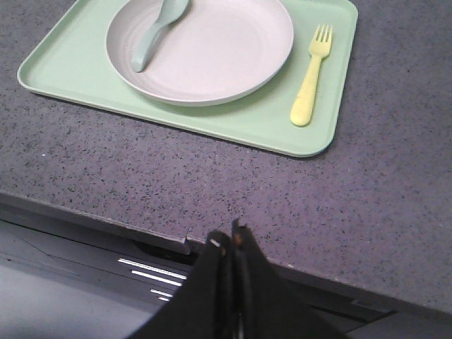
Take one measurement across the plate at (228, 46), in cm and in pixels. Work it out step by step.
Actual size ≈ 21.1 cm
Edges: (106, 52), (289, 52)
Size in the image = 289 - 106 = 183 px
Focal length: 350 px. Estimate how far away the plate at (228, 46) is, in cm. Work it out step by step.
Depth = focal length · actual size / size in the image = 350 · 21.1 / 183 = 40.4 cm
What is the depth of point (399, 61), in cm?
42.5
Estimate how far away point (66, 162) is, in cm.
36.7
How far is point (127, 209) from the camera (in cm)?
33.5
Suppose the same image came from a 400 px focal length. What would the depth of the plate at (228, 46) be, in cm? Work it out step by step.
Depth = focal length · actual size / size in the image = 400 · 21.1 / 183 = 46.1 cm
